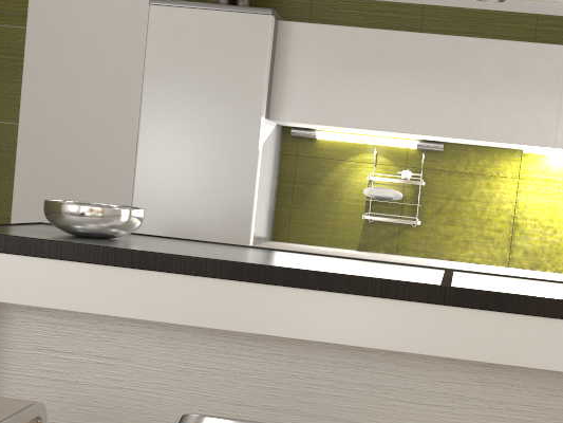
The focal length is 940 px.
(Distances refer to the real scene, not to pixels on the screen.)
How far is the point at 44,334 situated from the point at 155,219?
3.91 feet

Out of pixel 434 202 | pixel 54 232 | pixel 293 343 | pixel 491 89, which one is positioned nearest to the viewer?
pixel 293 343

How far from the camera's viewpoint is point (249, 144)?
13.2ft

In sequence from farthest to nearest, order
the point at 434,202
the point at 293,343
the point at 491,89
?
the point at 434,202 → the point at 491,89 → the point at 293,343

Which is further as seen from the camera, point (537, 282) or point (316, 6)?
point (316, 6)

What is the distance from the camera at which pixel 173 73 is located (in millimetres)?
4074

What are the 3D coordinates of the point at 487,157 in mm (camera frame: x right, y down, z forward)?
(950, -252, 4276)

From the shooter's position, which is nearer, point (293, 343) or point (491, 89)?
point (293, 343)

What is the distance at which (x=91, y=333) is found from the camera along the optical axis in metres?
2.95

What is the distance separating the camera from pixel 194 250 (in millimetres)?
2952

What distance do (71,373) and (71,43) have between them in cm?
173

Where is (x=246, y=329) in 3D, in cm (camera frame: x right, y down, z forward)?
(-10, 33, 264)

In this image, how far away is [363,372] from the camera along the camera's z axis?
109 inches

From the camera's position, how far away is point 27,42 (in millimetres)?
4198

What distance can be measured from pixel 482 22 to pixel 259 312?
7.32 ft

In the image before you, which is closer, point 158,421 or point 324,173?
point 158,421

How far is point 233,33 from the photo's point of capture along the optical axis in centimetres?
402

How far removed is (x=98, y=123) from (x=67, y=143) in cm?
17

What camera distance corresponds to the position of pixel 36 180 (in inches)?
165

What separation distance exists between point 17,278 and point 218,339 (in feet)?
1.99

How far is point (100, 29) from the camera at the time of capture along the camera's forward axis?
4131 millimetres

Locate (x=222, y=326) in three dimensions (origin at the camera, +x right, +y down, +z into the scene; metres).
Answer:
(-0.17, 0.32, 2.65)

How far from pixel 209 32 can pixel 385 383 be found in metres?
1.90
